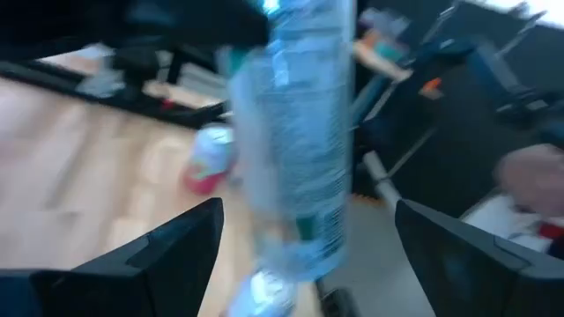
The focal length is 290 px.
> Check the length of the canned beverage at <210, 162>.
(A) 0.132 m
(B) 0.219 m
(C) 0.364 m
A
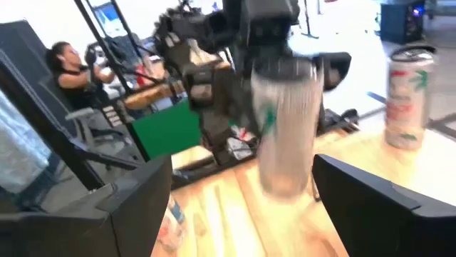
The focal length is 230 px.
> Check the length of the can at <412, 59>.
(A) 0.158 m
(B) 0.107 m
A
